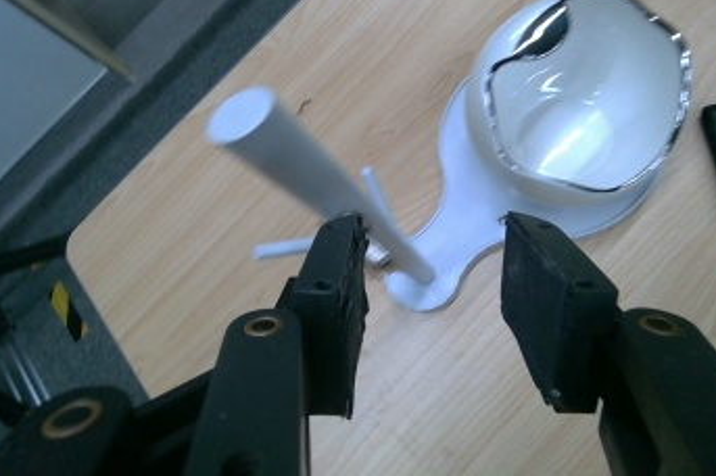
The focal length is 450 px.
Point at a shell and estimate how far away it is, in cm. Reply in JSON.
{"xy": [583, 90], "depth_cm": 34.1}
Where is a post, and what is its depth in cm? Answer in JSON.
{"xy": [291, 157], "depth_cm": 13.9}
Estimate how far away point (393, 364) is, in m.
0.34
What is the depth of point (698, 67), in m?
0.35
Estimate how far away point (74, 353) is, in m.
1.13
